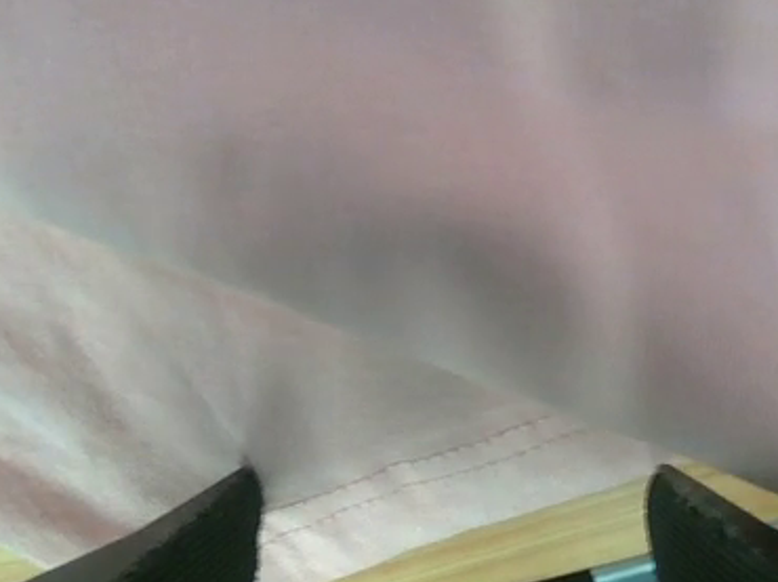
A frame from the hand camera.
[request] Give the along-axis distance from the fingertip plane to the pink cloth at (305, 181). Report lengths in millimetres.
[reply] 13
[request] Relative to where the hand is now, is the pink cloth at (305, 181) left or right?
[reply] left
